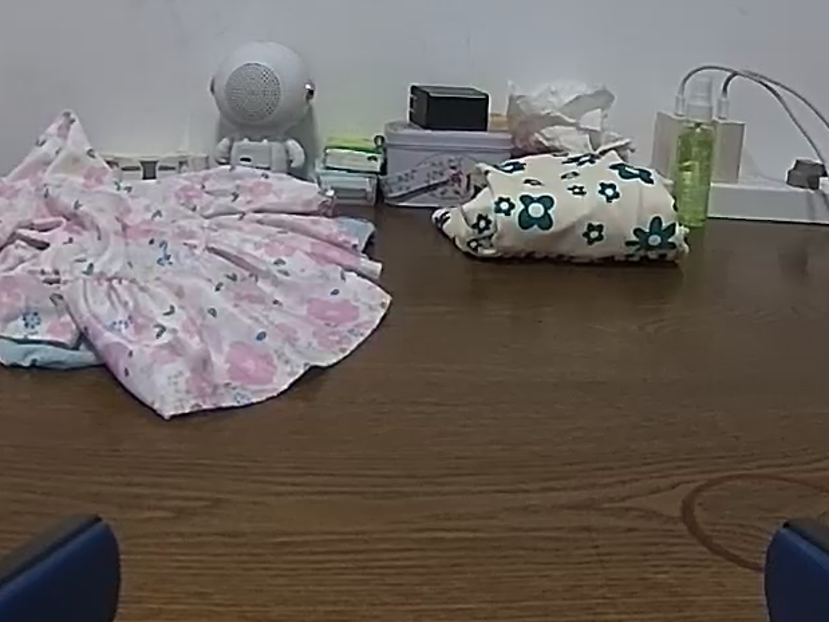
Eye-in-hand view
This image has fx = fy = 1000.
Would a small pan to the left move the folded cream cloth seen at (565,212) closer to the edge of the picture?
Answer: yes
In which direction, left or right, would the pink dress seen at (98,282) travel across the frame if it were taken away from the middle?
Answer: left
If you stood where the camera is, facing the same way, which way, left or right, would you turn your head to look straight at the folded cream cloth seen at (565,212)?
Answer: right
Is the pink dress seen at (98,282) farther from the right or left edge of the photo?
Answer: right
